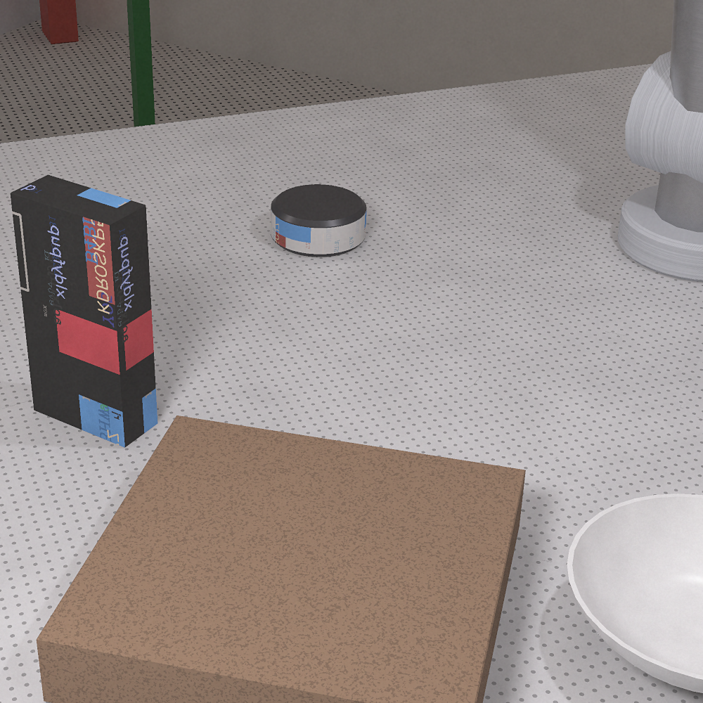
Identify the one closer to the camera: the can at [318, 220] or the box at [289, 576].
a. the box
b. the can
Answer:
a
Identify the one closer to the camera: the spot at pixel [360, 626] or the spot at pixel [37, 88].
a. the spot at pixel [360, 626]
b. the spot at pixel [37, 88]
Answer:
a
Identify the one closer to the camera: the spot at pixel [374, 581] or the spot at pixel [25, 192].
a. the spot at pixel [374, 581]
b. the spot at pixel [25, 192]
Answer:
a
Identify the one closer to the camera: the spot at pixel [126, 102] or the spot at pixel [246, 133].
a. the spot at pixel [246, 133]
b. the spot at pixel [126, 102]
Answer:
a
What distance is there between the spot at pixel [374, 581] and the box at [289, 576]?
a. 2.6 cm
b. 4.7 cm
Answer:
b
